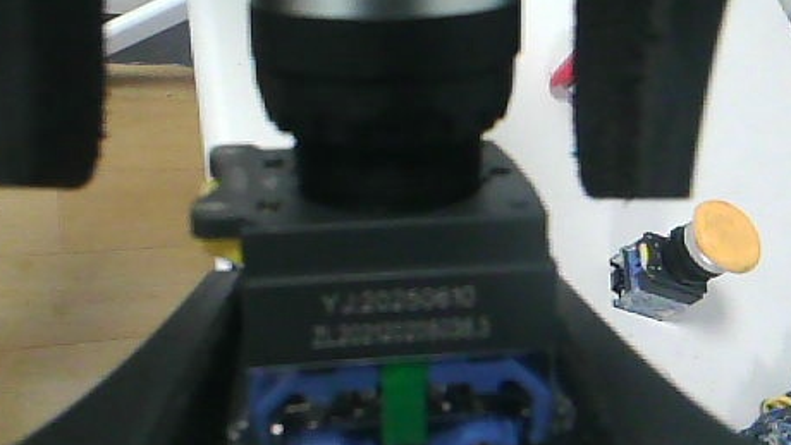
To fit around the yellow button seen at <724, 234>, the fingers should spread 3.4 cm.
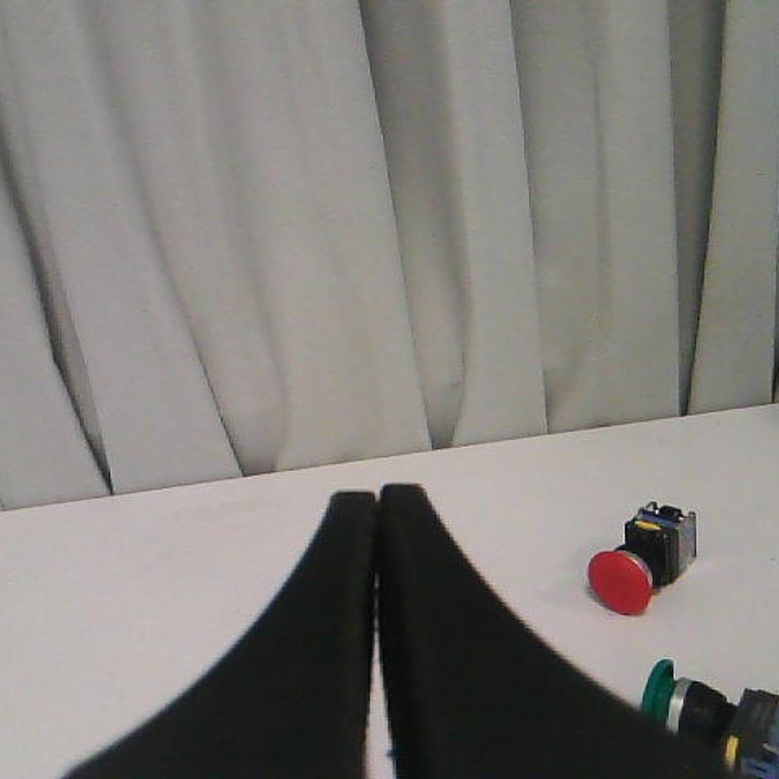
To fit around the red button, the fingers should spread 3.6 cm.
